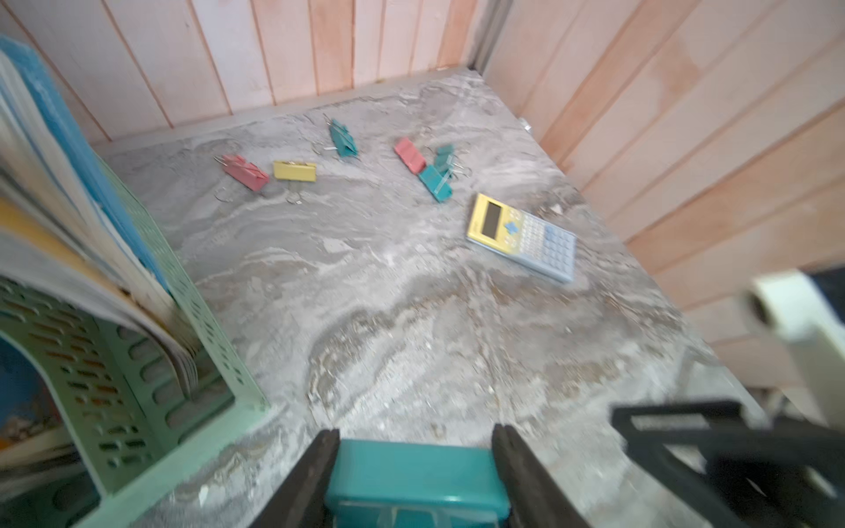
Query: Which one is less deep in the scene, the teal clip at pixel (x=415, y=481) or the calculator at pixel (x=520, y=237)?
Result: The teal clip is the nearer one.
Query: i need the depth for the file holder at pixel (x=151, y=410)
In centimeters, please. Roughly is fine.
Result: 26 cm, roughly.
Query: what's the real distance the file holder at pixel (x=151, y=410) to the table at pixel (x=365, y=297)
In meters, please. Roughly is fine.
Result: Estimated: 0.21 m.
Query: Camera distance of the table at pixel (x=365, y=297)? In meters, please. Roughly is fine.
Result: About 0.35 m from the camera.
